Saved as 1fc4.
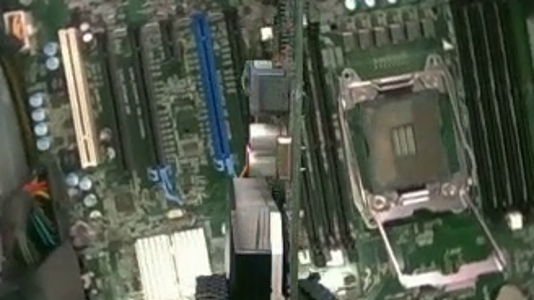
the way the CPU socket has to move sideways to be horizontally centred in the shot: left.
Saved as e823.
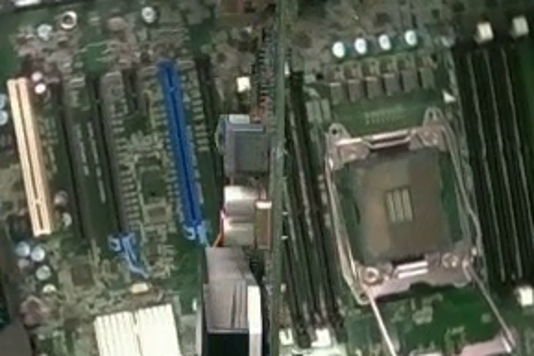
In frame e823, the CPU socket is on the right.
